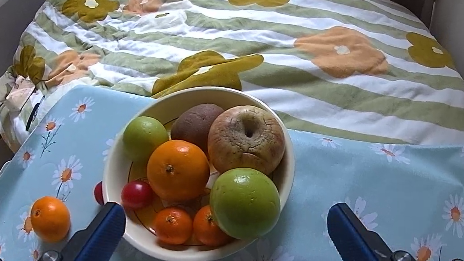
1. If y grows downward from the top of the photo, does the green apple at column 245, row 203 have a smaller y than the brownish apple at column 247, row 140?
no
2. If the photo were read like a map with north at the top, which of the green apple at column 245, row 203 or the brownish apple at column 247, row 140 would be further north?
the brownish apple
